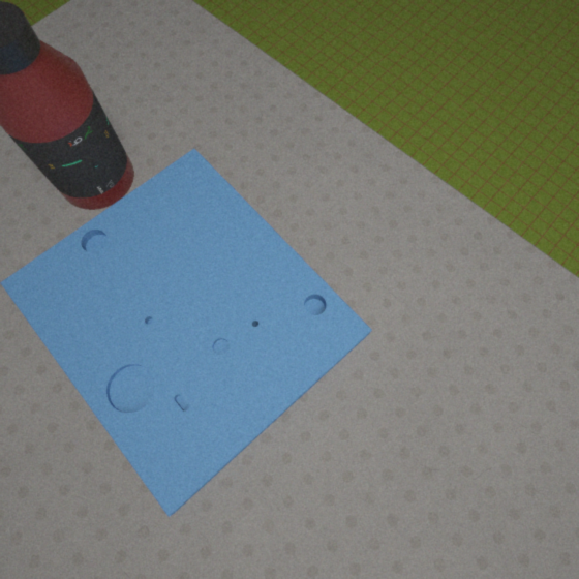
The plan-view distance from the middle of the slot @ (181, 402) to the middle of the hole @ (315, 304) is 3.7 in.
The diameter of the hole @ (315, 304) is 0.5 in.
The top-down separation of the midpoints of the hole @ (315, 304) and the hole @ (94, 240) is 5.7 in.
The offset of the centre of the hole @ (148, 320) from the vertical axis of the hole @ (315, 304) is 3.9 in.
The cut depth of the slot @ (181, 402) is 0.2 in.
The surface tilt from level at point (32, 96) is 62 deg.
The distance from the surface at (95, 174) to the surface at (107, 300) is 3.0 in.
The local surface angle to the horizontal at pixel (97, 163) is 90 deg.
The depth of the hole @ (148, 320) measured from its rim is 0.2 in.
